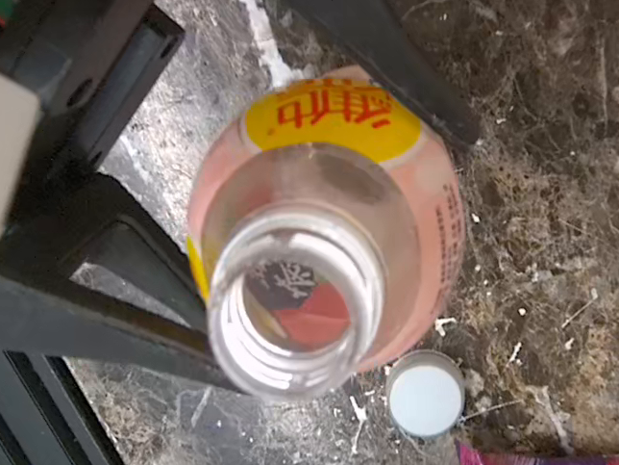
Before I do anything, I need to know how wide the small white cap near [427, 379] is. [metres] 0.039 meters.
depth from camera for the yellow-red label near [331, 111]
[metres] 0.139 meters.
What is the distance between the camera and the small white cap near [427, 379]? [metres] 0.324 meters.
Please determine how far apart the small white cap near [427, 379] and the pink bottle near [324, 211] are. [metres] 0.214 meters.
